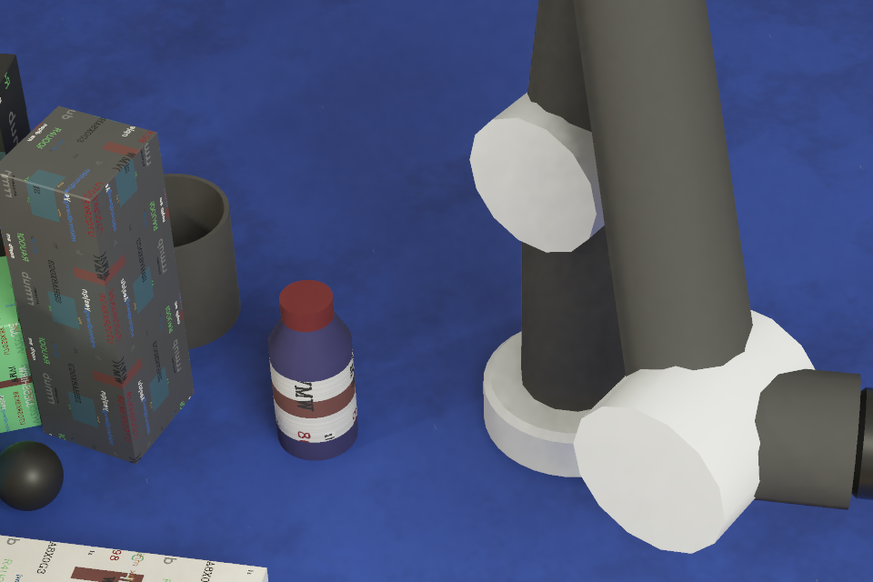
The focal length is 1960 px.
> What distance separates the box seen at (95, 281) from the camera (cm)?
approximately 106.0 centimeters
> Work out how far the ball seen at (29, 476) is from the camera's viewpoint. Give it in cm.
approximately 109.6 centimeters
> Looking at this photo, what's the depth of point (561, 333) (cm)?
approximately 108.6 centimeters
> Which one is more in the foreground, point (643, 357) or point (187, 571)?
point (643, 357)
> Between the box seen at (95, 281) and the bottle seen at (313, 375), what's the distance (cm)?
approximately 13.3 centimeters
